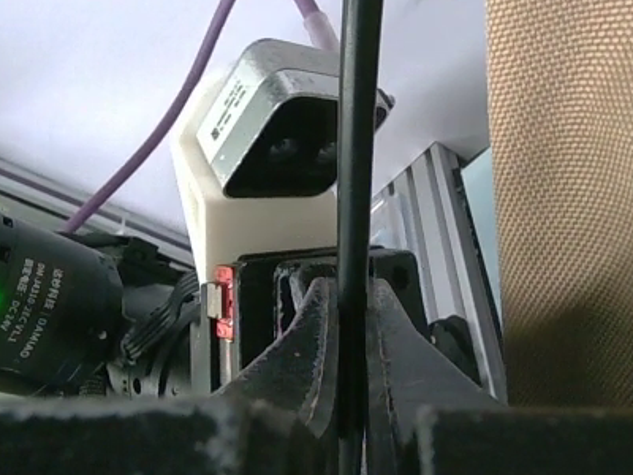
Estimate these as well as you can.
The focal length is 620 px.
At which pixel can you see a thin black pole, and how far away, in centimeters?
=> <356, 75>, 10.1 cm
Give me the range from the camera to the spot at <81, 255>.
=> 22.5 cm
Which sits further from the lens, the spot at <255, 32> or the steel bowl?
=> I can't tell, because I don't see any steel bowl.
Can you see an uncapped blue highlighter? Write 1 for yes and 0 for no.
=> 0
